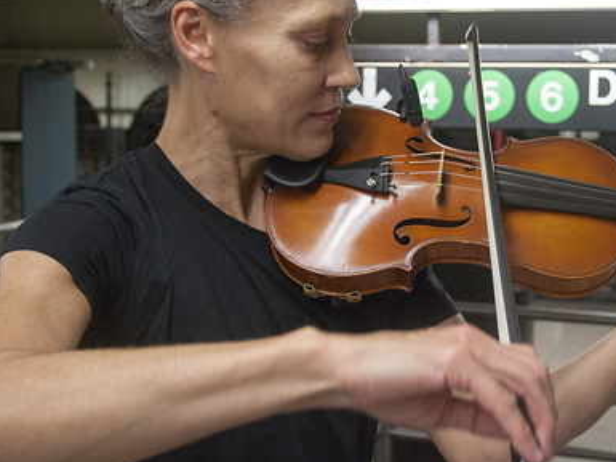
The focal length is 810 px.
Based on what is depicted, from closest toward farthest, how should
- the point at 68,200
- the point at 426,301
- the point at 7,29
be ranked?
the point at 68,200, the point at 426,301, the point at 7,29

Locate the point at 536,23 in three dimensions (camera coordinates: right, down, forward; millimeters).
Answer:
(1104, -1009, 3783)

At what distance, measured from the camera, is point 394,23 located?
14.1 feet

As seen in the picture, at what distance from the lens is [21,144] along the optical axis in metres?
5.42

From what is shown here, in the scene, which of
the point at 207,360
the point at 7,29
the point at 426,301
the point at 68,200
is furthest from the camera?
the point at 7,29

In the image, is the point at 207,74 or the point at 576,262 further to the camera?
the point at 576,262

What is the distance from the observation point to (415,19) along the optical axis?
431 centimetres

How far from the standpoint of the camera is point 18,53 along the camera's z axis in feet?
16.5

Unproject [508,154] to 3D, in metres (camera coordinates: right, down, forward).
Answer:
(0.33, -0.13, 1.30)

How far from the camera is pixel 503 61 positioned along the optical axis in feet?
8.69

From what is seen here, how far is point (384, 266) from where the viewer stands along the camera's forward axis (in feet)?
3.45

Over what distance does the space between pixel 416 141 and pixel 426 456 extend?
2.44m

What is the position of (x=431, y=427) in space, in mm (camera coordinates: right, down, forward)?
(110, 174, 718)

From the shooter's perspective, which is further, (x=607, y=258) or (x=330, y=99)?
(x=607, y=258)

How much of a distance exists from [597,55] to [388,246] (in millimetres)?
1766

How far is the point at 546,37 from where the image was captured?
3.84m

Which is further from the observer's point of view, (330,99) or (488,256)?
(488,256)

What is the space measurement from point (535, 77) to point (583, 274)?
5.26 ft

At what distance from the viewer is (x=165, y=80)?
107cm

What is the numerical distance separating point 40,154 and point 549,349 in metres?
4.00

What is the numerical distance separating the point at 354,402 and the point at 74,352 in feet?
0.73

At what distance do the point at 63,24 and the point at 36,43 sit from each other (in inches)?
9.2

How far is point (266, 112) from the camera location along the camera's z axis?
928 mm
